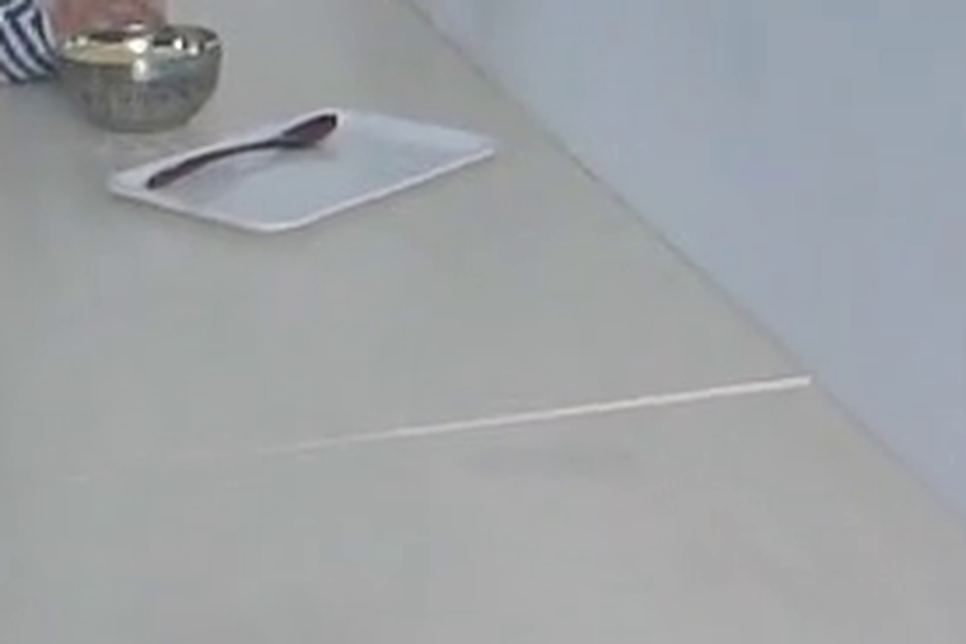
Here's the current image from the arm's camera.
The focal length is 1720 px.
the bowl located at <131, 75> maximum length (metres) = 0.12
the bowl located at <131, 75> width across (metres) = 0.08
